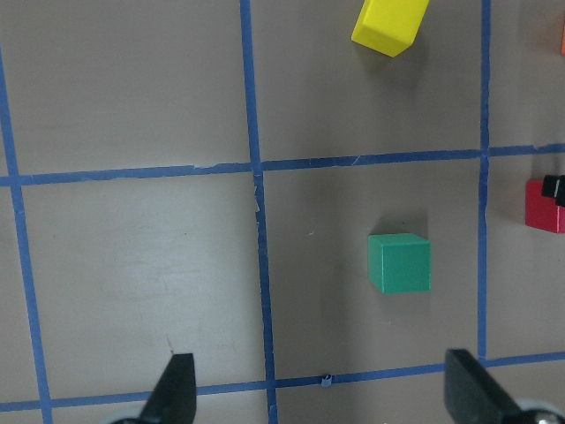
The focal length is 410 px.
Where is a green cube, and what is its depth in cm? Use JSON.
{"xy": [399, 256], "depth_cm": 39.1}
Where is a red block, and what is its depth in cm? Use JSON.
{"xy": [544, 215], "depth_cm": 41.8}
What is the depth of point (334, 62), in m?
0.411
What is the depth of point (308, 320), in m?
0.445
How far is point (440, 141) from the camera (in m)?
0.430
